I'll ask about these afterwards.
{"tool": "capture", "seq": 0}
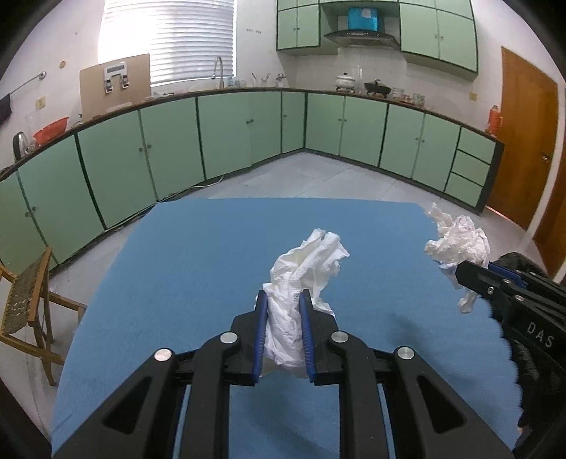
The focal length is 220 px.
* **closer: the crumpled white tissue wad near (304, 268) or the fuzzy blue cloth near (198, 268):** the crumpled white tissue wad
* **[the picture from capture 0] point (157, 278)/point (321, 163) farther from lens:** point (321, 163)
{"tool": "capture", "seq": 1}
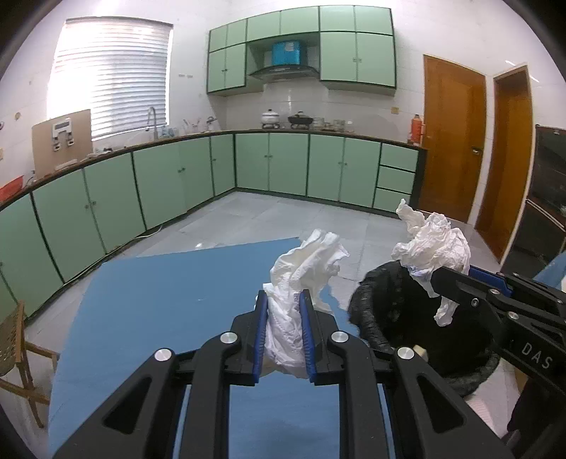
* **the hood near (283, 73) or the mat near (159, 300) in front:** the mat
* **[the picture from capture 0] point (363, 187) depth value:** 165 cm
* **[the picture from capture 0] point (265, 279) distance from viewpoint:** 25 cm
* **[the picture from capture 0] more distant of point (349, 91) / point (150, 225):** point (349, 91)
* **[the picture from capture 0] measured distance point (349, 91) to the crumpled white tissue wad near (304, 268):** 251 cm
